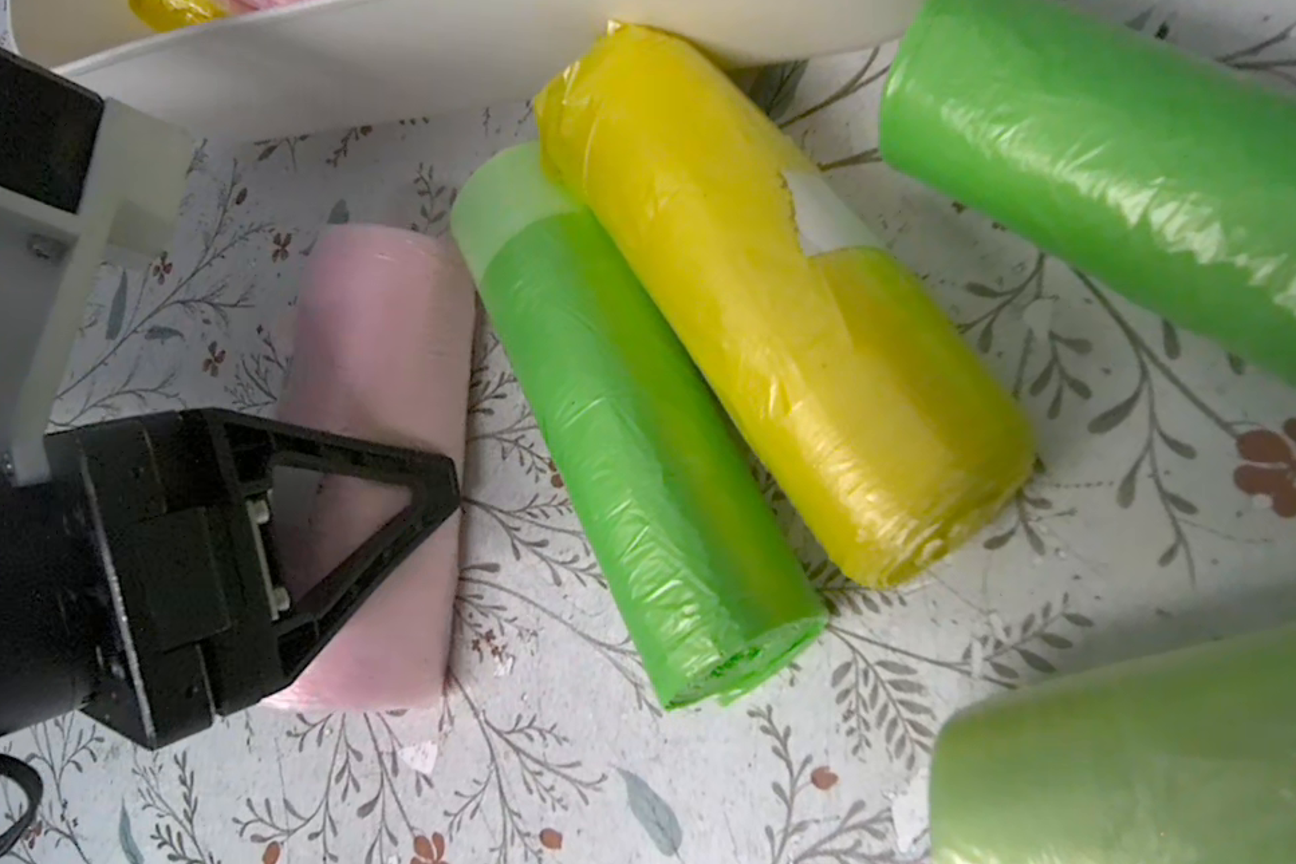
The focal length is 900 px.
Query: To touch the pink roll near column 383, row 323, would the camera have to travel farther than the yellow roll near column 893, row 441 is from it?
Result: yes
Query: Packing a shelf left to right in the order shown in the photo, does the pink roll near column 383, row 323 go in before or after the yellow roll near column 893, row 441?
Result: before
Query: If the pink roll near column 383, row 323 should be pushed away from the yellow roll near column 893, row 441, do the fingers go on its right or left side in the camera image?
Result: right
